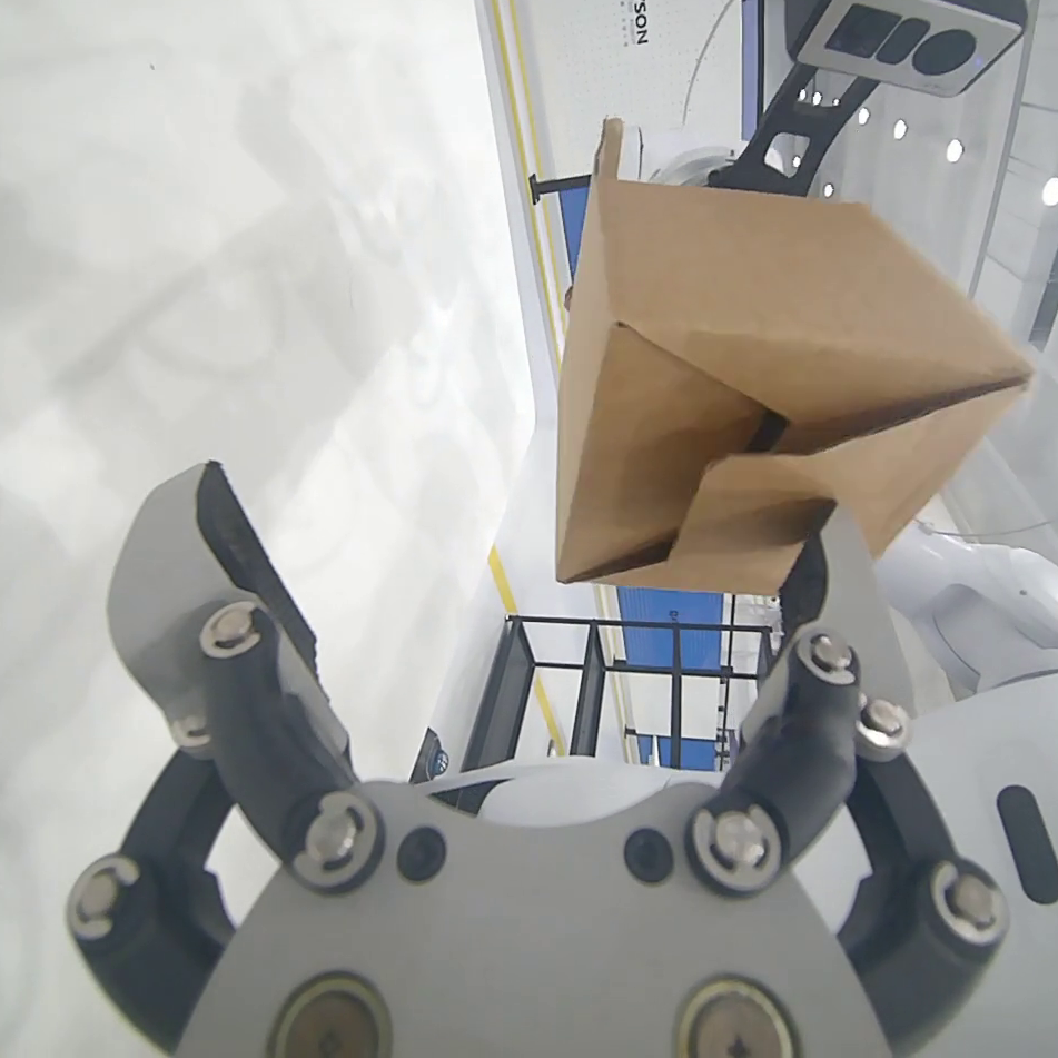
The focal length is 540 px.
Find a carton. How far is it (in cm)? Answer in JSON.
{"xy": [752, 384], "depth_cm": 9.8}
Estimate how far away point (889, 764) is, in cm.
7.5
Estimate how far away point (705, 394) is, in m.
0.10
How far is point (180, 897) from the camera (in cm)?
6.4
